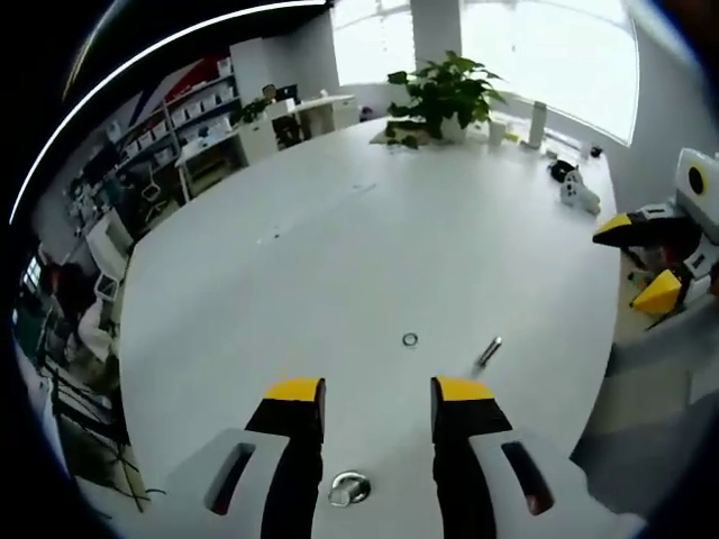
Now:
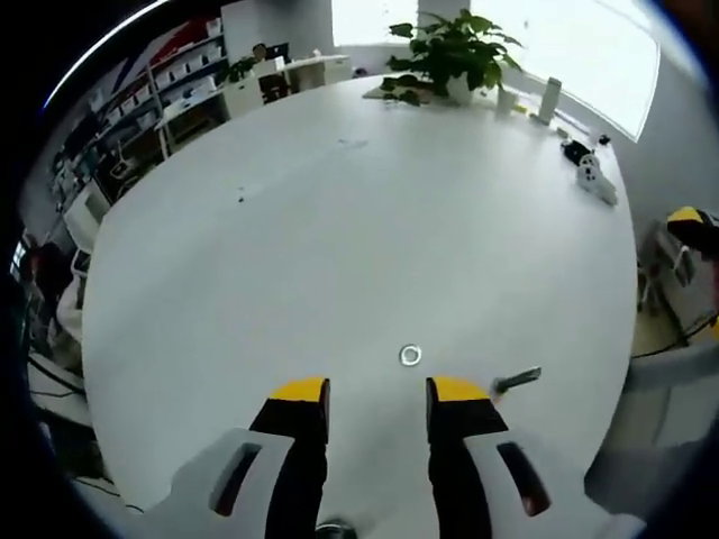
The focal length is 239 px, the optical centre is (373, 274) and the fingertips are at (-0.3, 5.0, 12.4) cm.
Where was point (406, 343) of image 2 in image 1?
[408, 332]
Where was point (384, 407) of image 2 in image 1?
[392, 379]
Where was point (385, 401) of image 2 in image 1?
[393, 375]
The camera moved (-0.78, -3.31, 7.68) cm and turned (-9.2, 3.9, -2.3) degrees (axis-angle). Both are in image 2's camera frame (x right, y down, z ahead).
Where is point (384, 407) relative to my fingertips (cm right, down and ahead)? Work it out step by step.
Same point in image 1: (392, 379)
Lens distortion: too large to triangulate
Depth ≈ 17.7 cm
Right of the camera ≈ 0.9 cm
Down from the camera ≈ 11.0 cm
Offset = (right, down, depth) − fingertips = (0.9, 11.0, 17.7) − (-0.3, 5.0, 12.4) = (1.2, 6.0, 5.3) cm
Would closing now pinch that exact spot? no
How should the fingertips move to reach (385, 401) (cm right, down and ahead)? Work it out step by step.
Same point in image 1: (393, 375)
Lens distortion: small
With the camera's turn undone = (393, 375) rotated by (9.2, -3.9, 2.3) degrees = (373, 332)
Disparity in y = 332 − 401 = -69 px
Pixels from centre = 332 − 274 = 58 px
Depth = (focal length × move down − pixels from centre × move ahead) / disparity = (239 × (-3.31) − 58 × 7.68) / (-69) = (-791.09 − 445.44) / (-69) = -1236.53 / (-69) = 17.9 cm
Right of the camera ≈ 1.0 cm
Down from the camera ≈ 10.5 cm
Offset = (right, down, depth) − fingertips = (1.0, 10.5, 17.9) − (-0.3, 5.0, 12.4) = (1.3, 5.5, 5.5) cm
Would closing now pinch that exact spot? no
